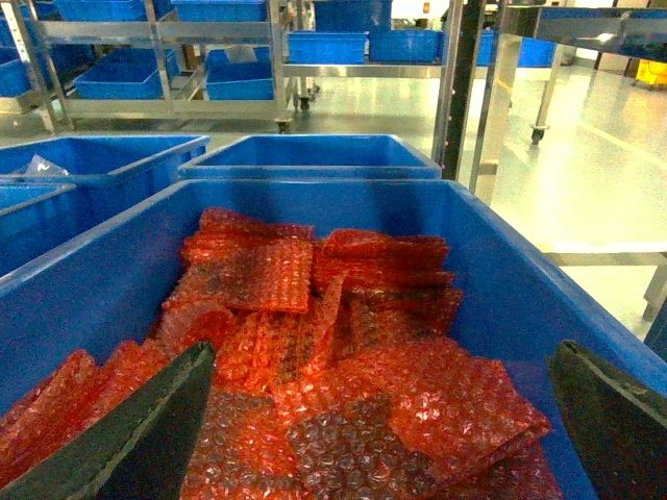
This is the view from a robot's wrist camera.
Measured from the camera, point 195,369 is 8.6cm away.
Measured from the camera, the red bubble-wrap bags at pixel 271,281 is 39.9cm away.
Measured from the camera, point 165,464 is 7.7cm away.
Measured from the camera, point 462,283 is 42.6cm away.
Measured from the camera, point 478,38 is 70.3cm away.
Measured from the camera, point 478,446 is 22.1cm away.
